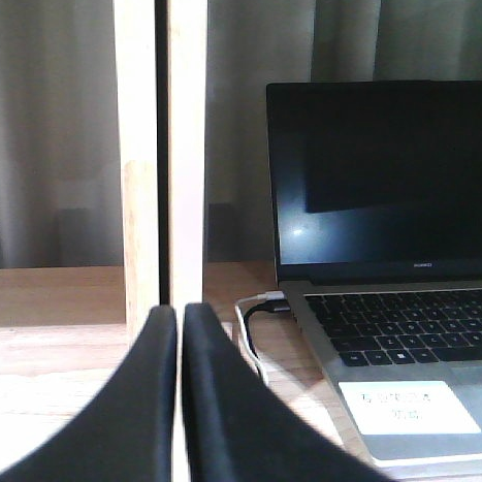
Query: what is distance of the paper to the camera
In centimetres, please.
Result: 34.7 cm
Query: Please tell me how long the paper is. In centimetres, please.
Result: 7.7 cm
